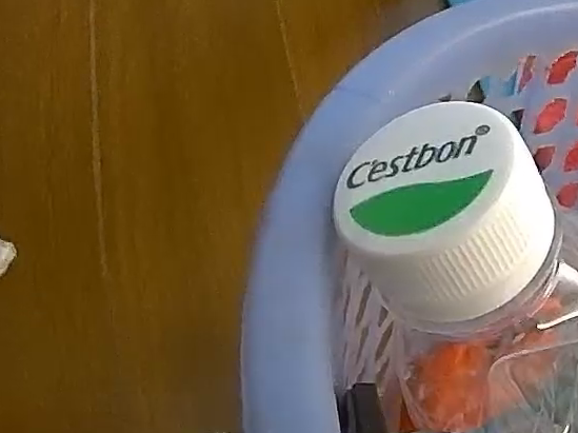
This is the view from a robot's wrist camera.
**How much jaw opening does the white Cestbon cap require, in cm?**
2.9 centimeters

